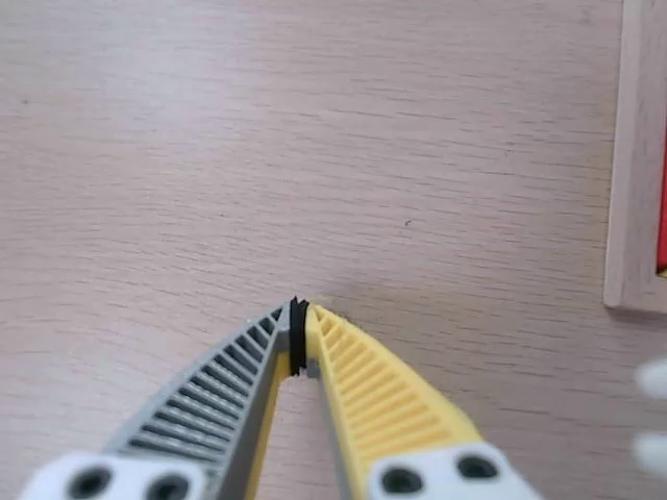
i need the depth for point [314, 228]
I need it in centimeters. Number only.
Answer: 14.7
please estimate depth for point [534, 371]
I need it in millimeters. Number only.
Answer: 141
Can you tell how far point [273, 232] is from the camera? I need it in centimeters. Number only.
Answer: 14.5
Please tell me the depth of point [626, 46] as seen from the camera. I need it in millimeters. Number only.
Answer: 151
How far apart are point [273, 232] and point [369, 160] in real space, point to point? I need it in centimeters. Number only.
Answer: 3.8
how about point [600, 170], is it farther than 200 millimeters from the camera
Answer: Nope
